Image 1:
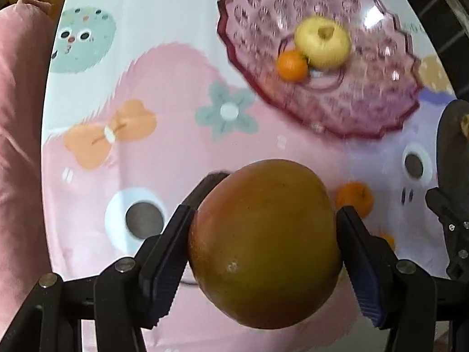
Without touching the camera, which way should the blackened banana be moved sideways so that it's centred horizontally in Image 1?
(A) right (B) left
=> B
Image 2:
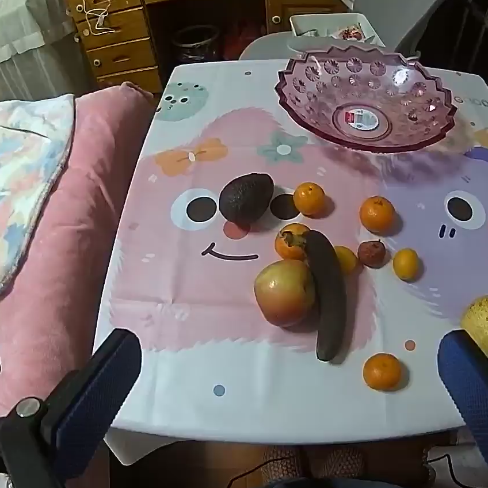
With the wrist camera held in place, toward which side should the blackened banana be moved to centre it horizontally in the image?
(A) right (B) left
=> B
